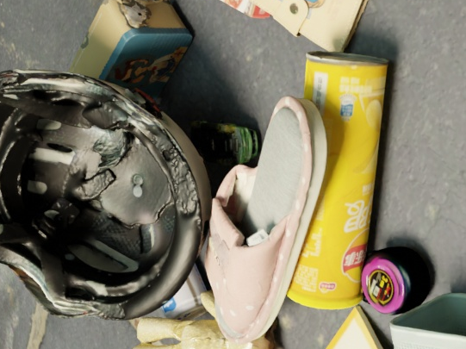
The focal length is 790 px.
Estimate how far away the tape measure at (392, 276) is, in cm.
66.7
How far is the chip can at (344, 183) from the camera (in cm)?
67.8
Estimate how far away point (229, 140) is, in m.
0.781
